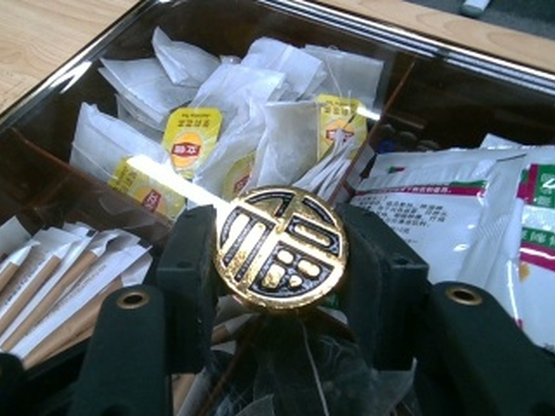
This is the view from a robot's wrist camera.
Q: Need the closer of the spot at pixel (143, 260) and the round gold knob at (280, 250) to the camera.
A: the round gold knob at (280, 250)
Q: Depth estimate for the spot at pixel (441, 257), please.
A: 13.3 centimeters
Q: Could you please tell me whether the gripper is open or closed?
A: The gripper's fingers are parted, with the round knob between them.
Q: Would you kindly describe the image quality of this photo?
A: The photo is fairly low in resolution and a little soft, with some glare and reflections.
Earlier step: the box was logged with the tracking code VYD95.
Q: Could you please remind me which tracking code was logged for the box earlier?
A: The tracking code logged for the box was VYD95.
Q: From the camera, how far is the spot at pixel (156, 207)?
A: 14.6 centimeters
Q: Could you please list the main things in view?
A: Tea bags, paper-wrapped sticks, sachets, a lidded box, a round knob and gripper fingers
